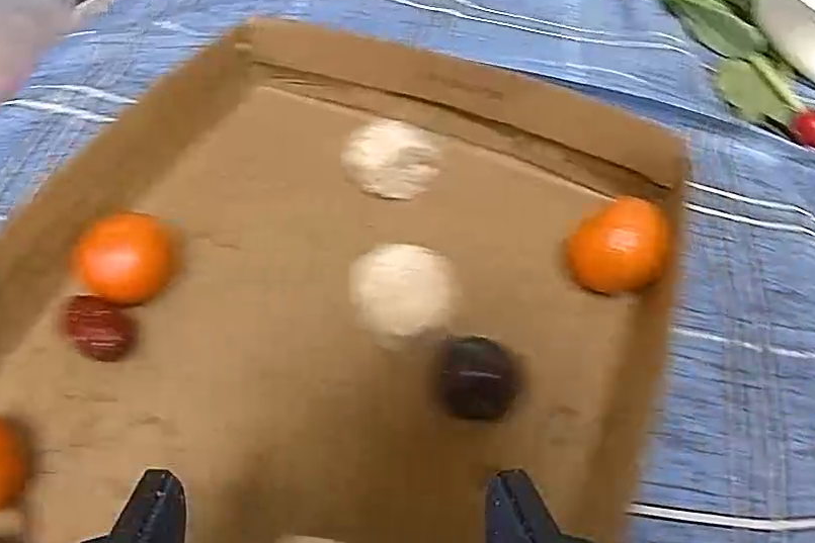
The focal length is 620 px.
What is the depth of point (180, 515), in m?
0.110
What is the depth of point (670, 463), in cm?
17.5
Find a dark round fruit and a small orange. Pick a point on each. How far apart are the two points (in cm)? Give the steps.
Dark round fruit: pixel (477, 373), depth ≈ 17.4 cm
Small orange: pixel (123, 260), depth ≈ 19.7 cm
Difference in the image plane ≈ 11.6 cm
Depth difference = 19.7 - 17.4 = 2.3 cm
Distance = sqrt(difference in the image plane^2 + depth difference^2) = sqrt(11.6^2 + 2.3^2) = 11.8 cm
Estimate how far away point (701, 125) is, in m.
0.257
